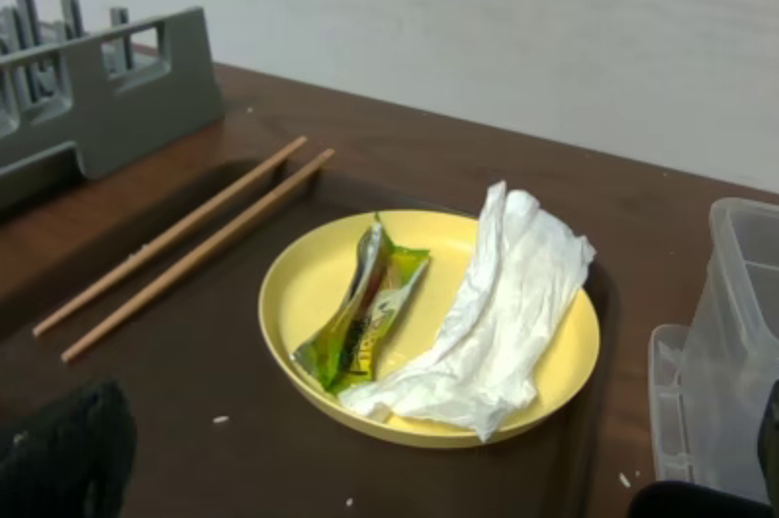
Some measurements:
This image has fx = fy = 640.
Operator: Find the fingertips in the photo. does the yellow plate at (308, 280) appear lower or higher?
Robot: The yellow plate at (308, 280) is higher in the photo.
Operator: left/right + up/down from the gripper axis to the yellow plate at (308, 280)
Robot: Move 79mm to the left and 127mm down.
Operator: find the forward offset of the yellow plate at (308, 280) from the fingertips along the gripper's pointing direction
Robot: Still 251mm.
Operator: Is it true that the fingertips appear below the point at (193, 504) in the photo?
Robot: No.
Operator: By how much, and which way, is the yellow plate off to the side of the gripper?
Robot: About 79mm to the left, I think.
